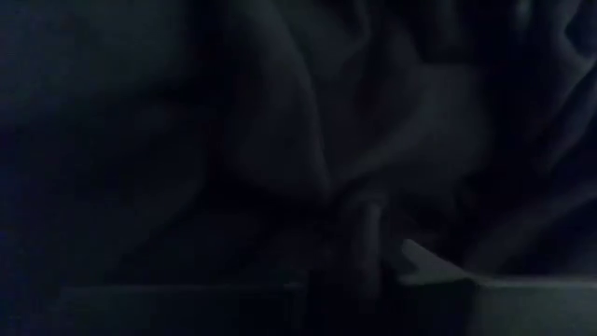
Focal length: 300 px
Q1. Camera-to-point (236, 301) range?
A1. 0.035 metres

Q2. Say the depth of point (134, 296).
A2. 0.036 metres

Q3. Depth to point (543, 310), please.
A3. 0.035 metres

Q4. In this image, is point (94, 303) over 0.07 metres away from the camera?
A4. nope

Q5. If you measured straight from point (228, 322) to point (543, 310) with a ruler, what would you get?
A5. 0.037 metres

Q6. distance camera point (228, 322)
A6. 0.036 metres

